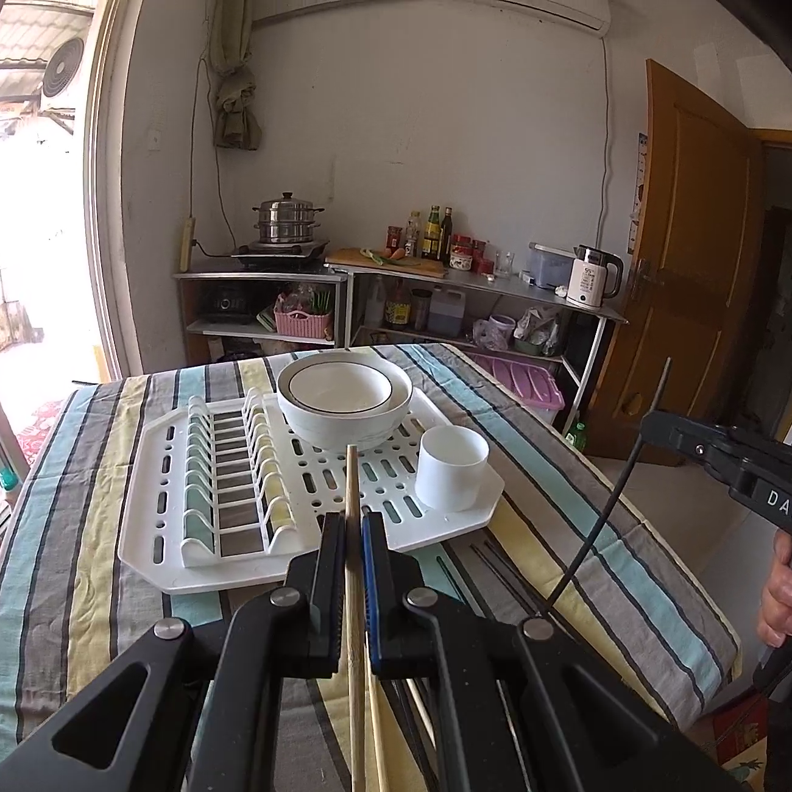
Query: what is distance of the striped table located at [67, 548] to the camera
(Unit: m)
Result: Roughly 0.284 m
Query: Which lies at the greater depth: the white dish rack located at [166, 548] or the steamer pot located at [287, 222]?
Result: The steamer pot
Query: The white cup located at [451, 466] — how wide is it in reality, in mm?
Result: Roughly 64 mm
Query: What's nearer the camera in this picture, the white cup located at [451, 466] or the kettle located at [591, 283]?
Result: The white cup
